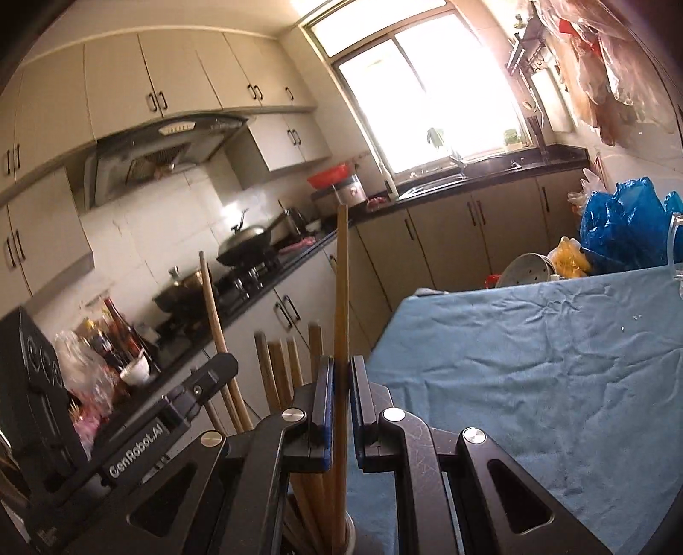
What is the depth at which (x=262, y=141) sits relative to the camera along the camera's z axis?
1.343 meters

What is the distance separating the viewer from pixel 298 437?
0.071 meters

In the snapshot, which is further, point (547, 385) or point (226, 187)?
point (226, 187)

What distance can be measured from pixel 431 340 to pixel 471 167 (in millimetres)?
1233

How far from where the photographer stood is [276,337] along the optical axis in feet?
3.326

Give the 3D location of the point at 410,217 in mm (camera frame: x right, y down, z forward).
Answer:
(400, -418, 1343)

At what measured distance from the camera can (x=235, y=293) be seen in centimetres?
104.5

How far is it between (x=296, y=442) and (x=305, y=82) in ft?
7.651

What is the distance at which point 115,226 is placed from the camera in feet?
2.994

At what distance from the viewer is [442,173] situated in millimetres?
1538

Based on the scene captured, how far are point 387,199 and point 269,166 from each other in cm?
77.0

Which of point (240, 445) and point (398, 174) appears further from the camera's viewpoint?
point (398, 174)

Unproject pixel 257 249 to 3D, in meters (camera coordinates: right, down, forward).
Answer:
(-0.380, -0.219, 1.197)

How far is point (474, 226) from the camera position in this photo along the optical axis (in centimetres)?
118.5

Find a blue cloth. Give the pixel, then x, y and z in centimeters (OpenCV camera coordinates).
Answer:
(534,363), at (24.9, 8.6, 25.4)

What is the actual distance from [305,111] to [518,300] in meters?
2.000

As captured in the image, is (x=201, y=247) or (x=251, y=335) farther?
(x=201, y=247)

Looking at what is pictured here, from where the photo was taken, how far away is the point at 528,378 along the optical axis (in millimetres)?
242
